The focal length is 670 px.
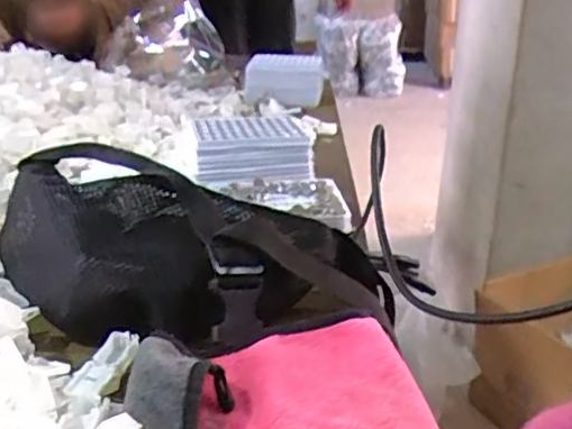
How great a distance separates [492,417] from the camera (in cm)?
152.5

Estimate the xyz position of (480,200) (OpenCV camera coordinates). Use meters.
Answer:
(0.547, -0.039, 1.863)

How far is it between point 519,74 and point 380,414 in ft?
4.277

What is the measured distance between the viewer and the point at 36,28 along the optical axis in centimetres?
146.6

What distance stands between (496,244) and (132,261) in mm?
1269

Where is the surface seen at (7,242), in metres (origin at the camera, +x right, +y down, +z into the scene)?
(-0.211, 0.021, 0.513)

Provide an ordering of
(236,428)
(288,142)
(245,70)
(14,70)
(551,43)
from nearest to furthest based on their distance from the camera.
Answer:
1. (236,428)
2. (288,142)
3. (14,70)
4. (245,70)
5. (551,43)

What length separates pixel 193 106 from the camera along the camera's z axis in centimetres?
109.1

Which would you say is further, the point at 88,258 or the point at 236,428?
the point at 88,258

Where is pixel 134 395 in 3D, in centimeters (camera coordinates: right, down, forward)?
(-8.2, 9.8, 36.3)

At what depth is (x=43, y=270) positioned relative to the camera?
47.7 centimetres

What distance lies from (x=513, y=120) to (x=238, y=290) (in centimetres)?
124.5

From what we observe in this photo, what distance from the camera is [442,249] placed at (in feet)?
6.285

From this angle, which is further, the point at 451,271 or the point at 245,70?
the point at 451,271

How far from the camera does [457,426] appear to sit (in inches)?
58.70

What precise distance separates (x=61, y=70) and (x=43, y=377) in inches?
27.01

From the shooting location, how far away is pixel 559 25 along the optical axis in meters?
1.493

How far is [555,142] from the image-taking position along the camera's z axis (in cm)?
155.4

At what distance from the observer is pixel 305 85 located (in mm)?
1233

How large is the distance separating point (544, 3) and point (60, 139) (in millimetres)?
1168

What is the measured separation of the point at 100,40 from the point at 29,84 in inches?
32.06

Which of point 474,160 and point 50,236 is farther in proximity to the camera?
point 474,160

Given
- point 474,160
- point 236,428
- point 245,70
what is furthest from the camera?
point 474,160
